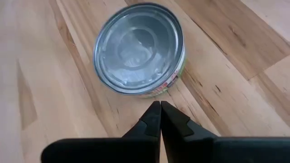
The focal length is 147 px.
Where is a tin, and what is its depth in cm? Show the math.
Location: (139, 49)
Edges: (94, 46), (185, 51)
Size in pixels = √((185 - 94)² + (51 - 46)²) = 91 px
Actual size ≈ 7.7 cm
Depth = focal length · actual size / size in pixels = 147 · 7.7 / 91 = 12.4 cm
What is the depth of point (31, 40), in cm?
23.2
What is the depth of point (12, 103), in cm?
21.6
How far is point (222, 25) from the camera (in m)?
0.14
